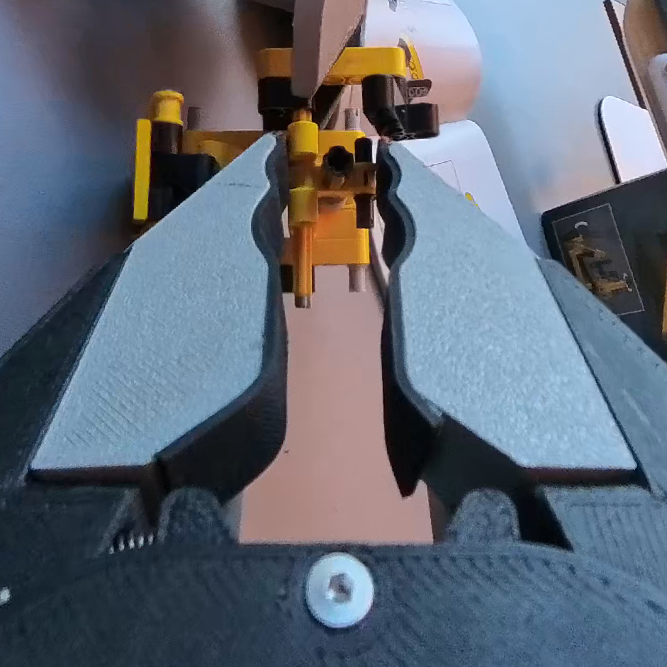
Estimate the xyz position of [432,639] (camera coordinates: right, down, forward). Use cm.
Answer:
(0.8, 2.3, 5.4)

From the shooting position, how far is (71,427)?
2.84 inches

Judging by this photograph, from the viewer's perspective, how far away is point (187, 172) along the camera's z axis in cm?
13.1

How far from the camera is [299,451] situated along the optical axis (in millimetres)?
187

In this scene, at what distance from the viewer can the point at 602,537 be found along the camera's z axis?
0.064 m

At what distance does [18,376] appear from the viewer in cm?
7.7

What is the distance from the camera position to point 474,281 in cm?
9.0

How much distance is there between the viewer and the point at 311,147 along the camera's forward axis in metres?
0.131

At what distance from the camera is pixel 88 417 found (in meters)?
0.073

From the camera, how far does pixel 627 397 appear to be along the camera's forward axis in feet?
0.248

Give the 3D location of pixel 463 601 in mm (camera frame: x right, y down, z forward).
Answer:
(11, 21, 56)
